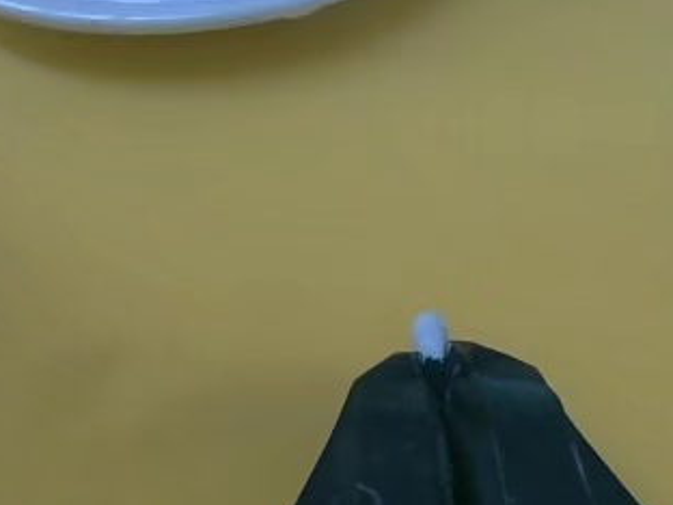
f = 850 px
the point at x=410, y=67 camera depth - 14 cm
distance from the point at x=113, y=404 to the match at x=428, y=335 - 4 cm
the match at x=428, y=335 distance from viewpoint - 10 cm
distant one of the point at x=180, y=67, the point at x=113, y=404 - the point at x=180, y=67
